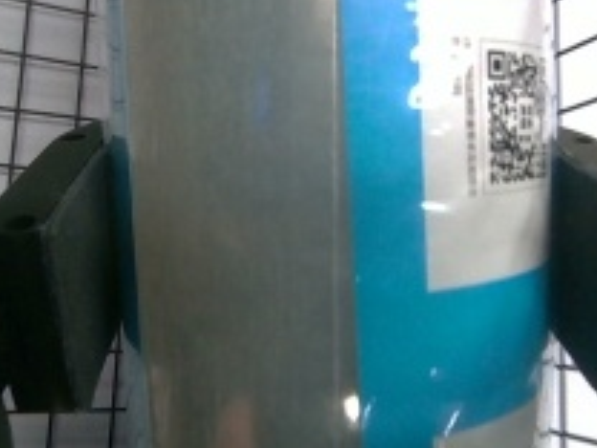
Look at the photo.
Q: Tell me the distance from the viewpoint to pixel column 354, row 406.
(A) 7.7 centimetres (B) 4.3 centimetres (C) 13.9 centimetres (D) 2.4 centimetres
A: A
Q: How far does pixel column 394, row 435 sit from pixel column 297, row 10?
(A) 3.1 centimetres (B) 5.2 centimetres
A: B
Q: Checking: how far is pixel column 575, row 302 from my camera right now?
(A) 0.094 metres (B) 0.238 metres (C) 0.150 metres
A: A
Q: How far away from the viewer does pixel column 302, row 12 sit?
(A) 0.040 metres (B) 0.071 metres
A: B
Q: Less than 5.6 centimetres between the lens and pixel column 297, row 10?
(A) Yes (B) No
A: B
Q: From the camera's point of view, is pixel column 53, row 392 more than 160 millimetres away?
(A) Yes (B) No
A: B
